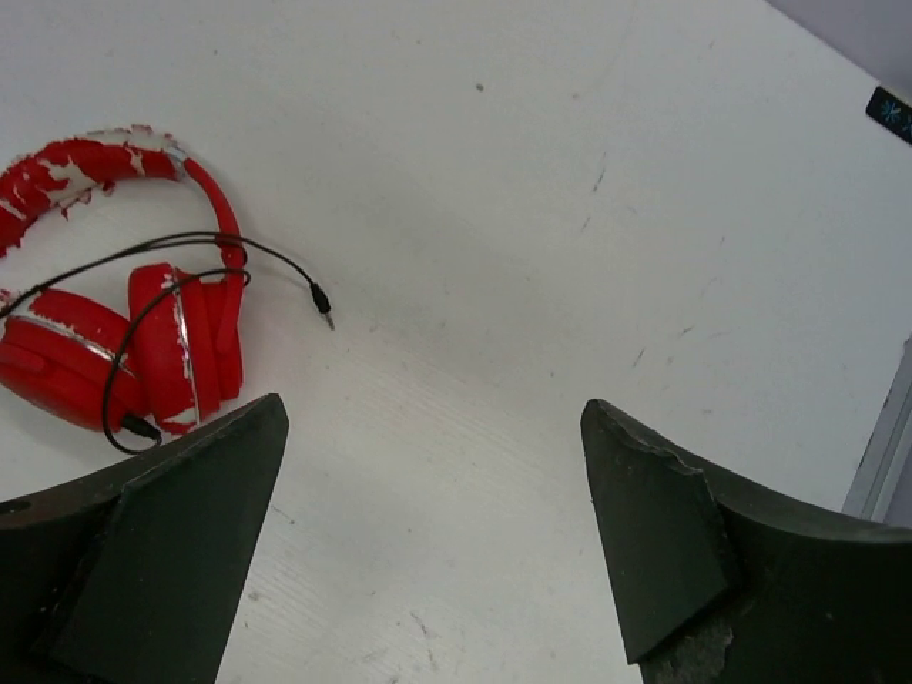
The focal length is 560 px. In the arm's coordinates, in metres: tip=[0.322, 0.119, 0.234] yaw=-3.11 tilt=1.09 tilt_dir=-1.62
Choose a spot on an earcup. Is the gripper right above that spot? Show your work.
Earcup: pixel (61, 341)
Spot straight below the gripper: (395, 442)
Offset right in the image ≈ -0.168 m
Offset up in the image ≈ 0.042 m
Image right, in the arm's axes = (cos(yaw), sin(yaw)) = (cos(-3.11), sin(-3.11)) = (-1.000, -0.032)
Image up, in the arm's axes = (-sin(yaw), cos(yaw)) = (0.032, -1.000)
Move = offset right * image right + offset up * image up = -0.168 * (-1.000, -0.032) + 0.042 * (0.032, -1.000) = (0.169, -0.037) m
Target = tip + move = (0.322, 0.119) + (0.169, -0.037) = (0.491, 0.082) m
Length of the move = sqrt(0.169^2 + (-0.037)^2) = 0.173 m
Lined up (within 0.02 m)? 0.173 >= 0.02, so no
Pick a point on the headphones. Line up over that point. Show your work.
Headphones: pixel (100, 369)
Spot straight below the gripper: (395, 442)
Offset right in the image ≈ -0.150 m
Offset up in the image ≈ 0.030 m
Image right, in the arm's axes = (cos(yaw), sin(yaw)) = (cos(-3.11), sin(-3.11)) = (-1.000, -0.032)
Image up, in the arm's axes = (-sin(yaw), cos(yaw)) = (0.032, -1.000)
Move = offset right * image right + offset up * image up = -0.150 * (-1.000, -0.032) + 0.030 * (0.032, -1.000) = (0.151, -0.025) m
Target = tip + move = (0.322, 0.119) + (0.151, -0.025) = (0.473, 0.094) m
Length of the move = sqrt(0.151^2 + (-0.025)^2) = 0.153 m
Lined up already (within 0.02 m)? 0.153 >= 0.02, so no
